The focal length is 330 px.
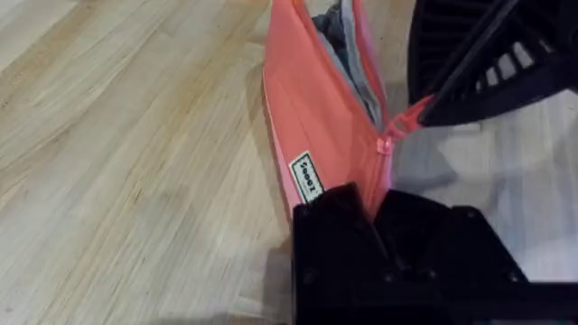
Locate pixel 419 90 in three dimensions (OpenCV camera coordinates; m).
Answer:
(0.067, -0.038, 0.165)

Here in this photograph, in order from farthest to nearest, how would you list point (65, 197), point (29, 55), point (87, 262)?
point (29, 55)
point (65, 197)
point (87, 262)

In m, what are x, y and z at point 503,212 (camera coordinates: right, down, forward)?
(0.187, 0.040, 0.284)

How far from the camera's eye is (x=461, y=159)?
30.7cm

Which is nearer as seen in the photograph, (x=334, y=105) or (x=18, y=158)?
(x=334, y=105)

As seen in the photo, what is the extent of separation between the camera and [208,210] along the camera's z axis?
0.834 feet

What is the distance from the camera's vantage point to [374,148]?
178mm

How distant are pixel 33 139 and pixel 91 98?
5.6 centimetres

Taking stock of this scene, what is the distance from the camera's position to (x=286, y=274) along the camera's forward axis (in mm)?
237

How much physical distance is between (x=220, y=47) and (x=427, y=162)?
0.235 meters

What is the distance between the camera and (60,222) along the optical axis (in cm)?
23.8

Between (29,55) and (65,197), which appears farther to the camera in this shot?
(29,55)

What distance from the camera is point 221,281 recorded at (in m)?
0.230

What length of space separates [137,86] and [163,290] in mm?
187

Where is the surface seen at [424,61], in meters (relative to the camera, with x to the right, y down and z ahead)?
(0.068, -0.052, 0.164)

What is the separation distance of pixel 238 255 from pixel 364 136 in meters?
0.127

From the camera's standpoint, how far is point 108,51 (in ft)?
1.060

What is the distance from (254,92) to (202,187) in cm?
11.0

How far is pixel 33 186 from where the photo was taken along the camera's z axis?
0.249 meters

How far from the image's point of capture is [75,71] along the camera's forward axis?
30.7 cm

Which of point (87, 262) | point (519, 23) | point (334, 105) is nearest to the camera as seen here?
point (519, 23)

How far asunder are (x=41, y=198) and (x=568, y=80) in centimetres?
31.5

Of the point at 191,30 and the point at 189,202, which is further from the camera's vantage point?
the point at 191,30
